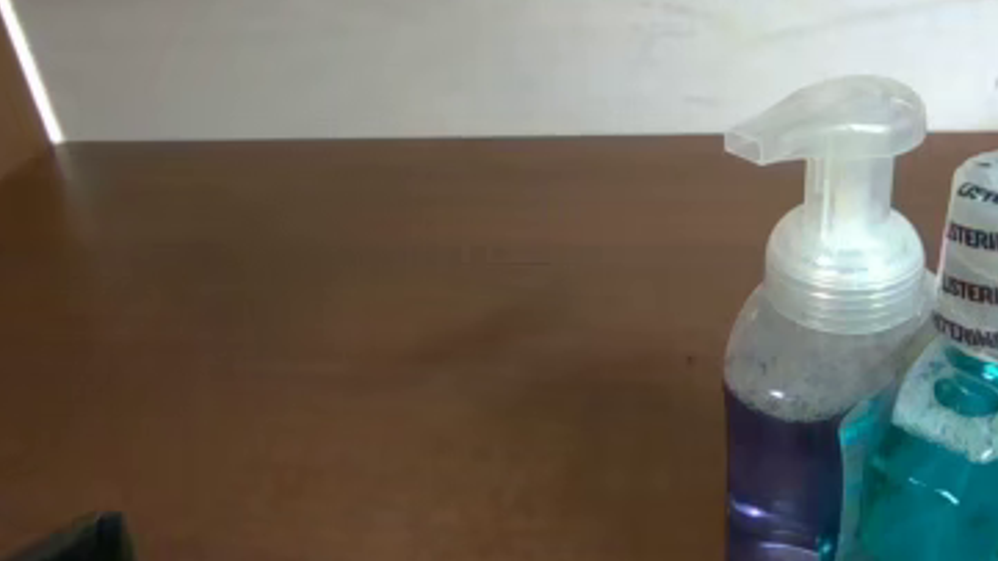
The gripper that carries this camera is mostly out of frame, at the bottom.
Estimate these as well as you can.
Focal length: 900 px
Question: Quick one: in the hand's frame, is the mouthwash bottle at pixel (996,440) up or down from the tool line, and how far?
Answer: 1.3 in down

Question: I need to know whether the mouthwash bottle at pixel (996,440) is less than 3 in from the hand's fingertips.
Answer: no

